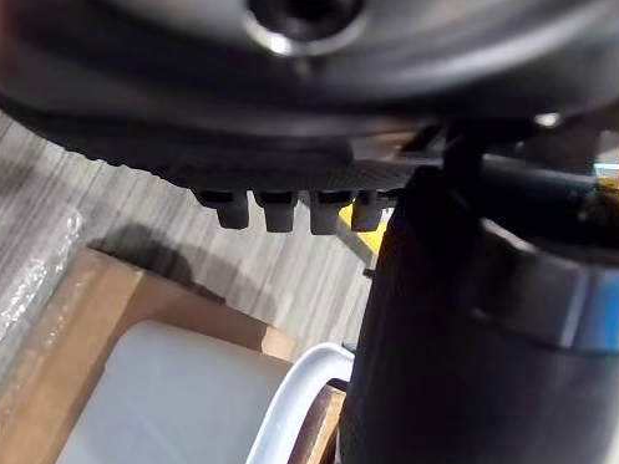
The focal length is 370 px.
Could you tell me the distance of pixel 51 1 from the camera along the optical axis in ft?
0.138

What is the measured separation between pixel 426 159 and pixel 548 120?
1.8 centimetres

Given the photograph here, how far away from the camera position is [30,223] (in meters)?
0.542

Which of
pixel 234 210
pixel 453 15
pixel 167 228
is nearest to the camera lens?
pixel 453 15

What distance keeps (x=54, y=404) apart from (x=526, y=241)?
0.624 meters

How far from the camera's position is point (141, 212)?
26.12 inches

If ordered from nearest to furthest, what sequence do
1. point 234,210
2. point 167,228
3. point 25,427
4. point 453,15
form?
point 453,15 < point 234,210 < point 25,427 < point 167,228

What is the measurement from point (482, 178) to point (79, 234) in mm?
668

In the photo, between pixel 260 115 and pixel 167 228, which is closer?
pixel 260 115

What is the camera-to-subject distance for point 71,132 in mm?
56

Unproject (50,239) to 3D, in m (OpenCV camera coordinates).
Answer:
(-0.397, 0.012, 0.564)

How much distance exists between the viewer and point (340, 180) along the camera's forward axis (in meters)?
0.084

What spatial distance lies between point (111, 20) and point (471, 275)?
52 mm

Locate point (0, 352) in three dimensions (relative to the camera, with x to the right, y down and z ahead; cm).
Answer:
(-45.8, 17.9, 53.2)

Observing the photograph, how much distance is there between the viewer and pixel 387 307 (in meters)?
0.058

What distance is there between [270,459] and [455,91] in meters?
0.304

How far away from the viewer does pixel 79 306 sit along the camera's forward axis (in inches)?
20.97

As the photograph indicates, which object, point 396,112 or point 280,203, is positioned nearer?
point 396,112

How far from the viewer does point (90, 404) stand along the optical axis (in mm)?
465

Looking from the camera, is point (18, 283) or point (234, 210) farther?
point (18, 283)

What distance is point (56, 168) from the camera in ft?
1.832

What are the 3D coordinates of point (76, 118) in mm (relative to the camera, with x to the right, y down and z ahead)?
(-33, -16, 53)

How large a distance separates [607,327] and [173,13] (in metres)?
0.060
